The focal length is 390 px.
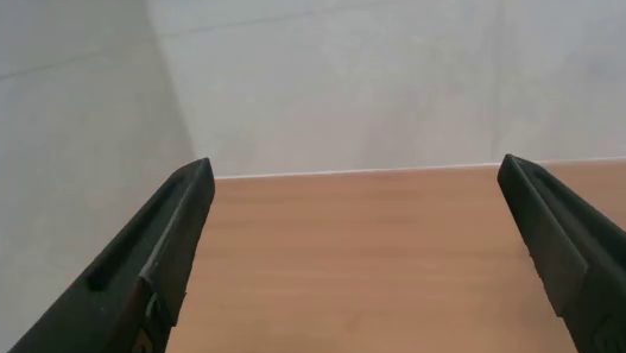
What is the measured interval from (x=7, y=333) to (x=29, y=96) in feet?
1.213

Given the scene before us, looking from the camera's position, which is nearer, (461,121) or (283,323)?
(283,323)

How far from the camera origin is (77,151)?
0.725 metres

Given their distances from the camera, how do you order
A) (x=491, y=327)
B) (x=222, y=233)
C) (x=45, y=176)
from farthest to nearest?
1. (x=222, y=233)
2. (x=45, y=176)
3. (x=491, y=327)

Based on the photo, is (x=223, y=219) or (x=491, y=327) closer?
(x=491, y=327)

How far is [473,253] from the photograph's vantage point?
26.29 inches

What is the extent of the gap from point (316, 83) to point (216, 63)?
9.64 inches

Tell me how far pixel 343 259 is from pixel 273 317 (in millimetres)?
171

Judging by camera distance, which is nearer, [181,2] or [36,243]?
[36,243]

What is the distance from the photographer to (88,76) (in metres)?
0.753

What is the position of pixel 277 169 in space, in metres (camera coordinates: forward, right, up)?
(1.044, -0.096, 0.019)

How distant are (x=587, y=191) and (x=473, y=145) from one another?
0.846 ft

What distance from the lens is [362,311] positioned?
58.9 centimetres

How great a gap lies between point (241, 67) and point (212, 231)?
0.391m

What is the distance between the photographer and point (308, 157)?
39.73 inches

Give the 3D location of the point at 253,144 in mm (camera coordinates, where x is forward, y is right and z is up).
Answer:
(1020, -155, 83)

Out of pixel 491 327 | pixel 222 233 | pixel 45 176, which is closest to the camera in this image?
pixel 491 327

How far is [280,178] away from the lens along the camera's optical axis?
1.040 meters

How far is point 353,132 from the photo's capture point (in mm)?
952

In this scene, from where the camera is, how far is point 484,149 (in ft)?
2.978

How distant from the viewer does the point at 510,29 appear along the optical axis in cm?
78.3

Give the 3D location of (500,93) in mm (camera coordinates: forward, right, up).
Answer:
(843, 418, 186)

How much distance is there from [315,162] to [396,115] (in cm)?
24.0
